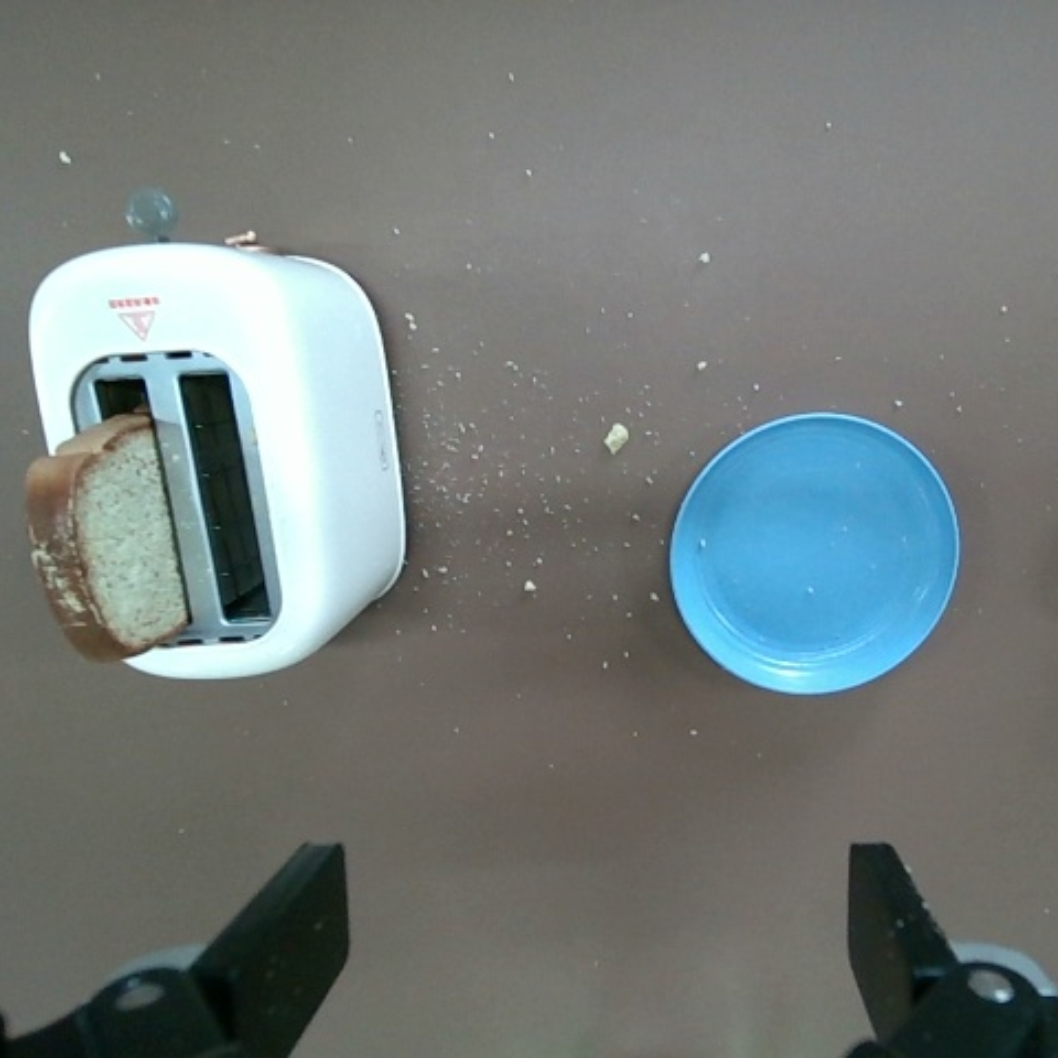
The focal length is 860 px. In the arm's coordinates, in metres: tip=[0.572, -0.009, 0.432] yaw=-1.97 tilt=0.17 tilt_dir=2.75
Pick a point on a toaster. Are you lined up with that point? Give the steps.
Toaster: at (247, 351)
Where the gripper would land: (638, 464)
Error right in the picture ≈ -0.184 m
Error up in the picture ≈ 0.087 m
Picture right, in the arm's axes = (cos(yaw), sin(yaw)) = (cos(-1.97), sin(-1.97)) = (-0.389, -0.921)
Picture up, in the arm's axes = (-sin(yaw), cos(yaw)) = (0.921, -0.389)
Move = error right * picture right + error up * picture up = -0.184 * (-0.389, -0.921) + 0.087 * (0.921, -0.389) = (0.152, 0.136) m
Goal = tip + move = (0.572, -0.009) + (0.152, 0.136) = (0.724, 0.127) m
Distance to move = sqrt(0.152^2 + 0.136^2) = 0.204 m
Lined up (within 0.02 m)? 0.204 >= 0.02, so no
